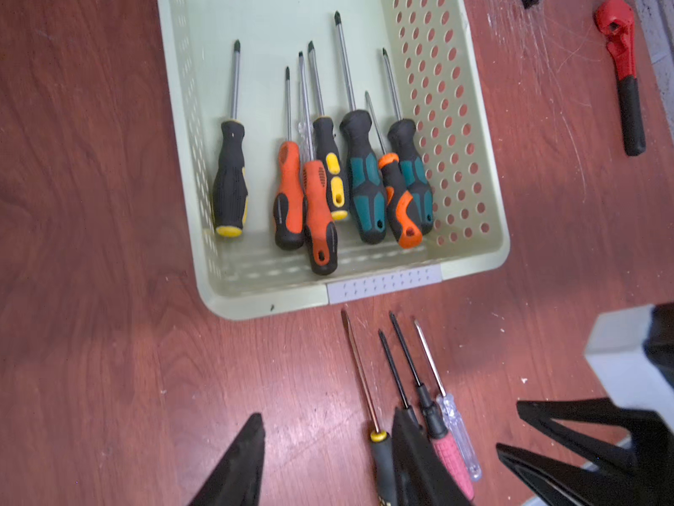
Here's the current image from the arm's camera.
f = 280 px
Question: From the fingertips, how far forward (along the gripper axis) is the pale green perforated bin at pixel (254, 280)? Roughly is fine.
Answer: about 0.13 m

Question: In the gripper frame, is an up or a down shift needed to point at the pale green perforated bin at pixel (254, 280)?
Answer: down

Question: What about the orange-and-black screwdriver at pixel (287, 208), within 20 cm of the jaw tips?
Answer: yep

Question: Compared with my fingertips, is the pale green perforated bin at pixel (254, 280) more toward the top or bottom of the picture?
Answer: top

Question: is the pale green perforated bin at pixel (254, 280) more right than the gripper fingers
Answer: nope

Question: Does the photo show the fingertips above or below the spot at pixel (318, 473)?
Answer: above

